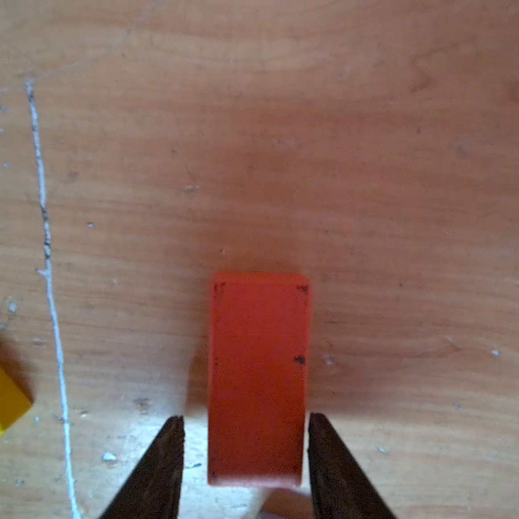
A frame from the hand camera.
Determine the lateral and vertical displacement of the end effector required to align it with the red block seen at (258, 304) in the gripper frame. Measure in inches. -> 0.1 inches right, 1.5 inches up
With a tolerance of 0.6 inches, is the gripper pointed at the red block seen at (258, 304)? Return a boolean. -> false
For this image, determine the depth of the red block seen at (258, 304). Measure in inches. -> approx. 3.4 inches
